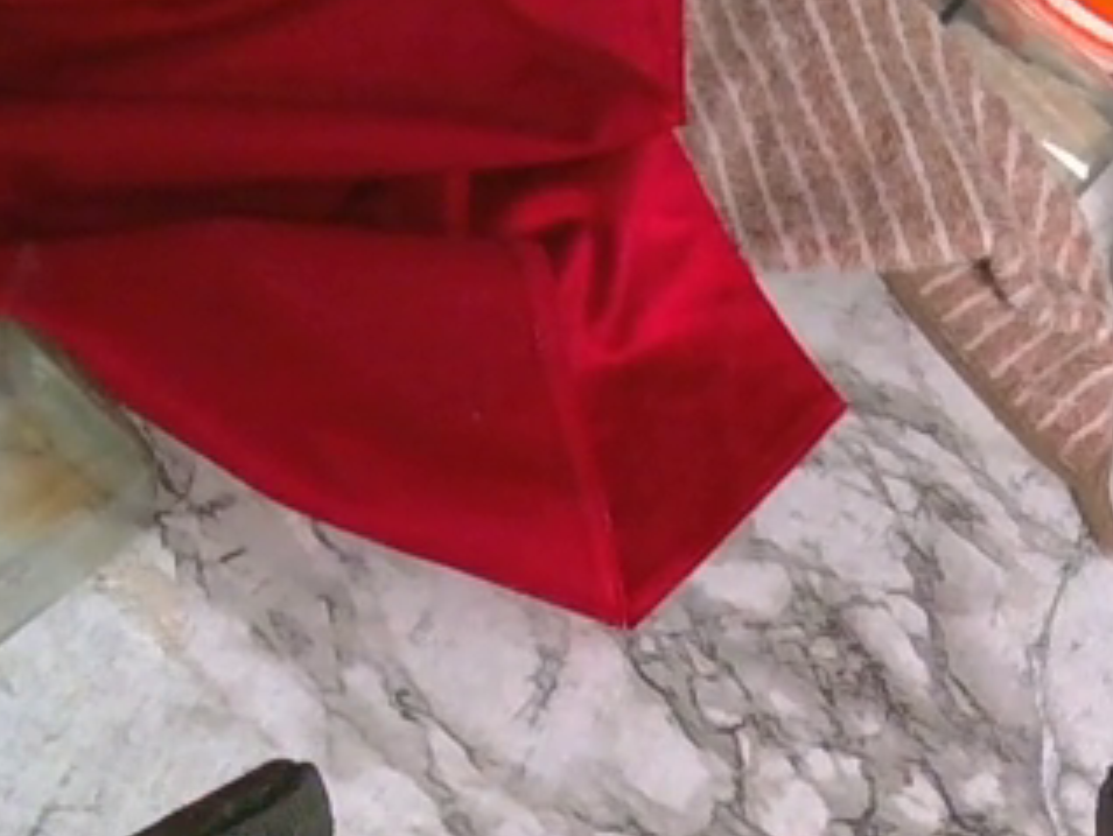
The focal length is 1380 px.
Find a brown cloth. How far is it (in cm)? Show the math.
Pixel: (855, 148)
Opposite edges: (807, 268), (1020, 127)
Span in pixels = sqrt((1020 - 807)^2 + (268 - 127)^2) = 255 px
Actual span ≈ 8.8 cm
Depth = focal length * actual span / span in pixels = 1380 * 8.8 / 255 = 47.6 cm
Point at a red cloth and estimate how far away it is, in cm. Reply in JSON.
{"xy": [148, 71], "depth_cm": 37.5}
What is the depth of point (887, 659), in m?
0.437
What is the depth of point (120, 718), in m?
0.340
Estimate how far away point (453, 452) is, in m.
0.359
